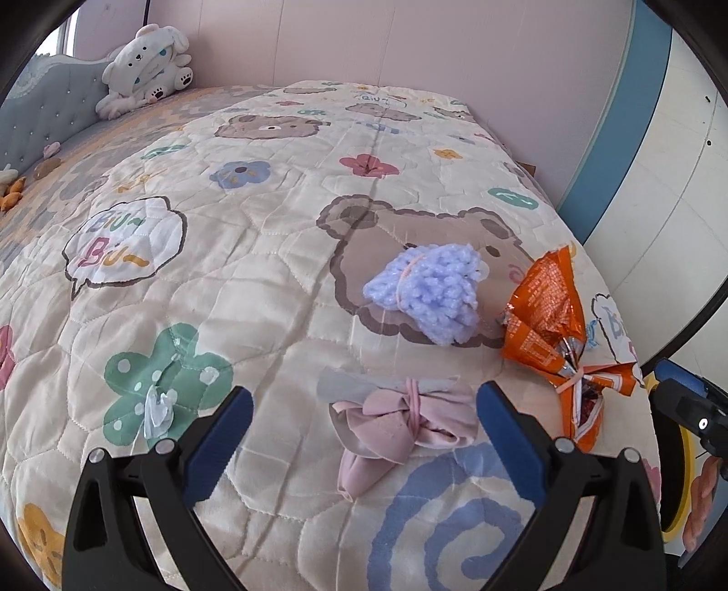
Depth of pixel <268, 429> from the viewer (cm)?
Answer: 12.7 cm
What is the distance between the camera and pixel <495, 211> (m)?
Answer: 0.327 m
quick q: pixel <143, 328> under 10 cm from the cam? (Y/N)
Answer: N
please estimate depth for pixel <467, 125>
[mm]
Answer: 774 mm
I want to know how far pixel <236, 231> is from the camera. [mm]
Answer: 223 mm
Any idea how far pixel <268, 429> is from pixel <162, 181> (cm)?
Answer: 35.6 cm
